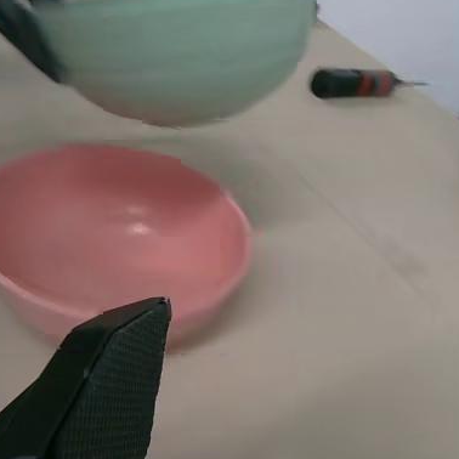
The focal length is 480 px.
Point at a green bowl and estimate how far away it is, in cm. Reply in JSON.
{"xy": [177, 55], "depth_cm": 20.7}
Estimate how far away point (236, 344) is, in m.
0.28
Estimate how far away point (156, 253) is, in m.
0.30
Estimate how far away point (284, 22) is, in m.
0.22
